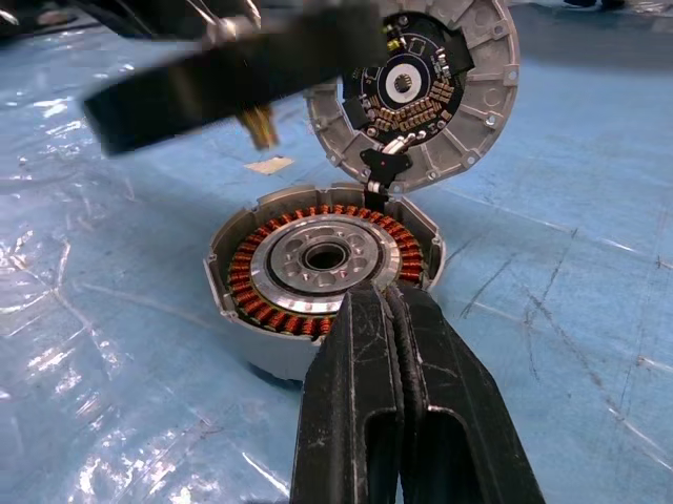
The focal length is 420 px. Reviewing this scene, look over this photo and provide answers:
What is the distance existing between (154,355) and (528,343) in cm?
15.3

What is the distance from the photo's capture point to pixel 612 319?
0.166 meters

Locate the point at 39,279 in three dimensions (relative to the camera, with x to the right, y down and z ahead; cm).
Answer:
(-15.6, 1.2, 21.9)

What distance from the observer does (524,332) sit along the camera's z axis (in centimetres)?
16.6

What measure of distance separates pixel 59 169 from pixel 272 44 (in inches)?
11.75

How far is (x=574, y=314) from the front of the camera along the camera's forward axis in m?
0.170

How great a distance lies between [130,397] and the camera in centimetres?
16.2

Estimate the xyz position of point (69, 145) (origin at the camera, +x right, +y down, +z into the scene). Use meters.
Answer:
(-0.225, -0.095, 0.352)

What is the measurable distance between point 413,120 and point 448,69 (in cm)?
2.4

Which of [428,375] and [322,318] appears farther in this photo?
[322,318]

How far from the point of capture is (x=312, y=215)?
19.1 centimetres

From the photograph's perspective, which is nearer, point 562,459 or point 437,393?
point 437,393

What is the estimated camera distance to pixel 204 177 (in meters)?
0.286

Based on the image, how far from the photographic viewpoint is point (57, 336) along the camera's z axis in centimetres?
18.7

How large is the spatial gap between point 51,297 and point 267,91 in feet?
0.587

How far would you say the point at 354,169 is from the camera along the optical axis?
0.645 feet

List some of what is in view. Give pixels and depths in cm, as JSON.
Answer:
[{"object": "motor housing", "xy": [226, 275], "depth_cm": 16.9}, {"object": "lid", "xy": [433, 74], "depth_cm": 17.3}]

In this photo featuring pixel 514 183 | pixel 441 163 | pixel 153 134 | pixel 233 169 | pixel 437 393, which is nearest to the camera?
pixel 437 393
